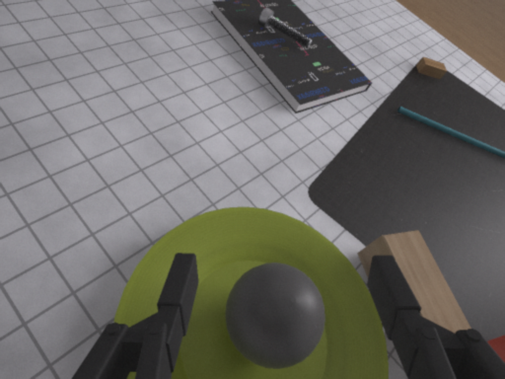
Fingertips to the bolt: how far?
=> 312 mm away.
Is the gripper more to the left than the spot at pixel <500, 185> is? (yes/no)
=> Yes
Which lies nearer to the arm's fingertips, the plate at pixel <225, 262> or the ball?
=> Looks like the ball.
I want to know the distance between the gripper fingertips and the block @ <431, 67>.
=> The gap is 427 mm.
